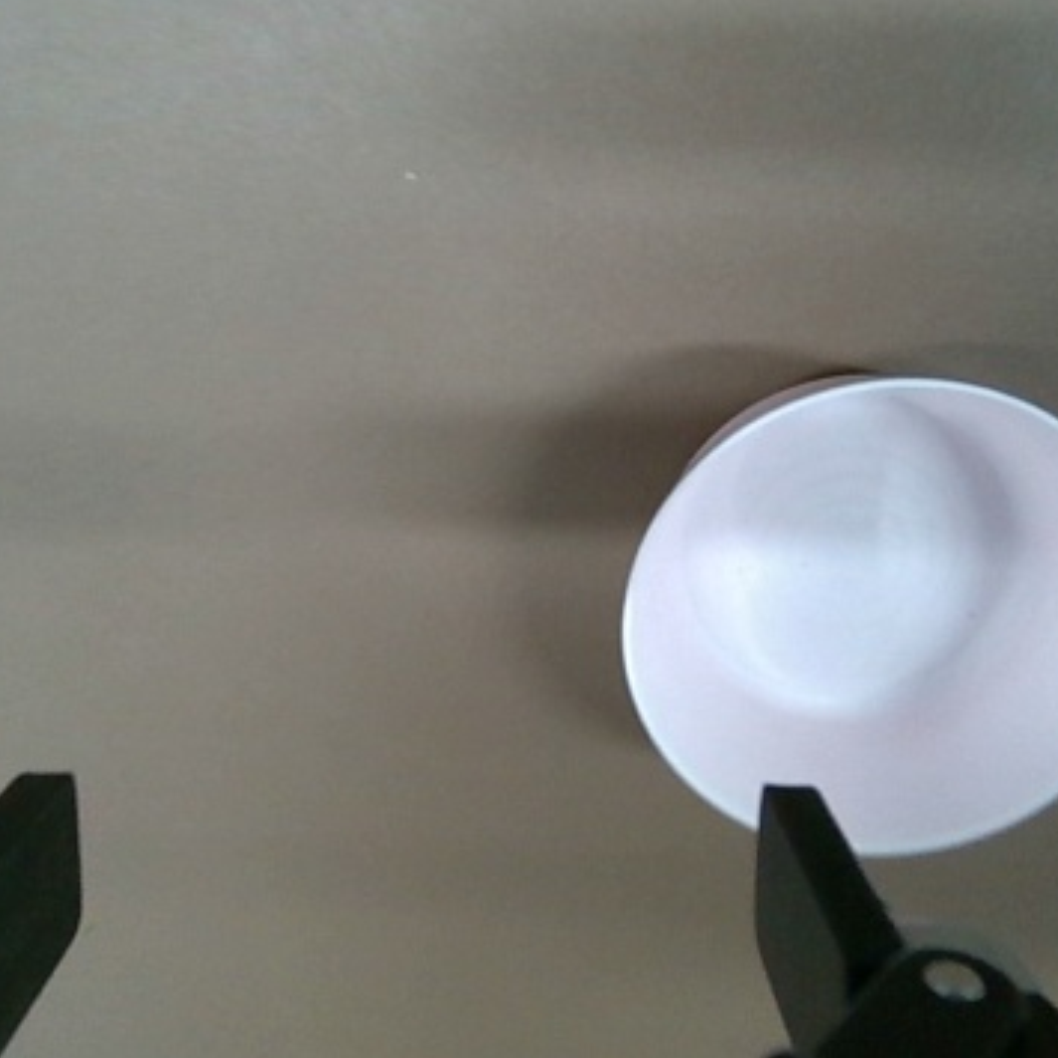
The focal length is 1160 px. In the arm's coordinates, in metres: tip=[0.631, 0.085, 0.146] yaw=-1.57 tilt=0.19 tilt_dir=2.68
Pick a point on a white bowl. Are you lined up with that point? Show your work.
White bowl: at (895, 609)
Spot straight below the gripper: (498, 511)
Offset right in the picture ≈ 0.104 m
Offset up in the picture ≈ -0.026 m
Picture right, in the arm's axes = (cos(yaw), sin(yaw)) = (cos(-1.57), sin(-1.57)) = (0.001, -1.000)
Picture up, in the arm's axes = (-sin(yaw), cos(yaw)) = (1.000, 0.001)
Move = offset right * picture right + offset up * picture up = 0.104 * (0.001, -1.000) + (-0.026) * (1.000, 0.001) = (-0.026, -0.104) m
Goal = tip + move = (0.631, 0.085) + (-0.026, -0.104) = (0.605, -0.019) m
Distance to move = sqrt((-0.026)^2 + (-0.104)^2) = 0.107 m
Lined up (within 0.02 m)? 0.107 >= 0.02, so no
